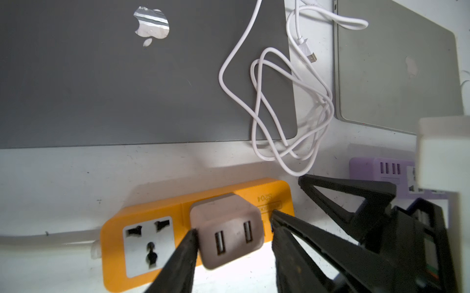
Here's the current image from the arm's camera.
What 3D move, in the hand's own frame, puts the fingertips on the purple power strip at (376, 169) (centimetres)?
right 17.2 centimetres, down 2.8 centimetres and forward 10.2 centimetres

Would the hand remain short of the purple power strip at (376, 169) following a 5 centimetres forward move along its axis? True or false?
true

